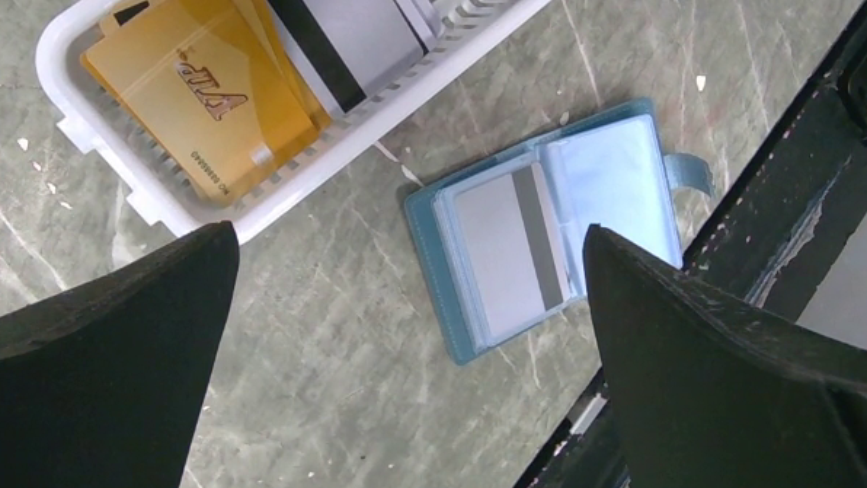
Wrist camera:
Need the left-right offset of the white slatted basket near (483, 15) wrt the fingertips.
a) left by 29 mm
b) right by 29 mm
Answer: b
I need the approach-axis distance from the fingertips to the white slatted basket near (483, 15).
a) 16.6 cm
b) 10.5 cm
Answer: a
